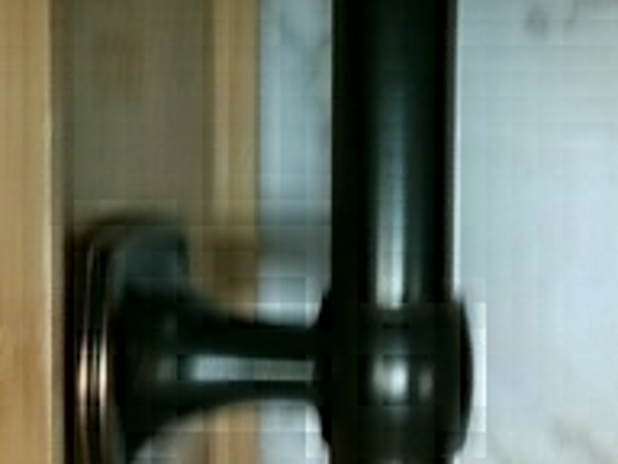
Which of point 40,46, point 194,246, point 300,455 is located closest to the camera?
point 40,46

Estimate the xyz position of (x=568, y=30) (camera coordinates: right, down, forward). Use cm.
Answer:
(6.3, -4.9, 24.5)

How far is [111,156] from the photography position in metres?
0.173

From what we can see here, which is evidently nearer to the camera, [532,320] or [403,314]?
[403,314]

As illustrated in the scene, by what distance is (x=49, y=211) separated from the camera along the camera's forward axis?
0.135 meters

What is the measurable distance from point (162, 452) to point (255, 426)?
8.2 centimetres

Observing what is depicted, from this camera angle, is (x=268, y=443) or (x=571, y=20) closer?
(x=571, y=20)

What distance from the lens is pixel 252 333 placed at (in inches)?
6.88

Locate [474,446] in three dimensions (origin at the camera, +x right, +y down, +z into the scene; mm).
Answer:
(42, 54, 261)

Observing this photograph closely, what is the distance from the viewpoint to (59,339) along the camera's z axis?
139 millimetres

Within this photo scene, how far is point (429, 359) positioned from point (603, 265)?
9.8 centimetres

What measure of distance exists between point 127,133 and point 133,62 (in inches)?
0.54

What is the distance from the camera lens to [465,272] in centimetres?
25.6

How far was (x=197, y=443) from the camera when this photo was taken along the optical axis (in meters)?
0.229

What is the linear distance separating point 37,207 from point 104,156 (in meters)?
0.037

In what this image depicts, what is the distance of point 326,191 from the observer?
0.259 m

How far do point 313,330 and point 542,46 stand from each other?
111 millimetres

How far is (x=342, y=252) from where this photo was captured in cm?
17.1

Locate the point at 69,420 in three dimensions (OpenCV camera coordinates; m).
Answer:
(-0.037, 0.029, 0.153)

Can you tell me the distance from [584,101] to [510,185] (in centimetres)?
2.7

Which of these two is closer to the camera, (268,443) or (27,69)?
(27,69)

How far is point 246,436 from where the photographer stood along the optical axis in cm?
26.2

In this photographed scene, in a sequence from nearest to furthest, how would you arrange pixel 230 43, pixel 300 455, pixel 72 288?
1. pixel 72 288
2. pixel 230 43
3. pixel 300 455
